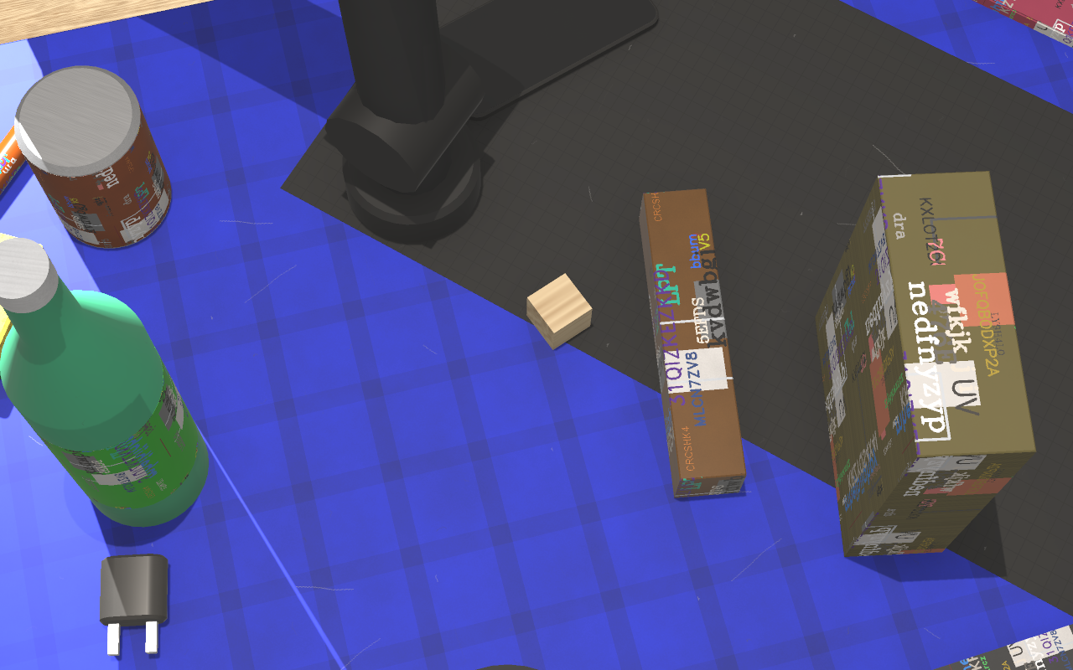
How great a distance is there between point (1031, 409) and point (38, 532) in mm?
612

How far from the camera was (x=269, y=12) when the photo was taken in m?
1.172

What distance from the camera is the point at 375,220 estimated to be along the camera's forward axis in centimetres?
108.9

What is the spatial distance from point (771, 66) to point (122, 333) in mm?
505

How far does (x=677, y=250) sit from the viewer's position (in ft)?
3.507

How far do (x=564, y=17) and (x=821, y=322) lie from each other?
276 mm

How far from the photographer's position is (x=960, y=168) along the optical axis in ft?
3.728

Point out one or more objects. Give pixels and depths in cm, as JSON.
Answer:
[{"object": "block", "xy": [558, 311], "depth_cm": 106.3}]

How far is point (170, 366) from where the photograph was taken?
1.077 metres

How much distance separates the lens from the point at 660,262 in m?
1.066

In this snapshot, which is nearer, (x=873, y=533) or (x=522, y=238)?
(x=873, y=533)

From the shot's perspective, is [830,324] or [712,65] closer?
[830,324]

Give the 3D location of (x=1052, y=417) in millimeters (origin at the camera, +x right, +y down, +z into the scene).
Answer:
(321, 51, 1074)

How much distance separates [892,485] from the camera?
2.977 ft

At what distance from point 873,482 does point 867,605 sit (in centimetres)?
11.1

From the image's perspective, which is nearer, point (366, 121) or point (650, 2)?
point (366, 121)

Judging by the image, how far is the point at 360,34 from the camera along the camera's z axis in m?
0.917

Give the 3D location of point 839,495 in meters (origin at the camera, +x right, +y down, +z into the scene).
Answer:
(0.183, 0.097, 1.044)
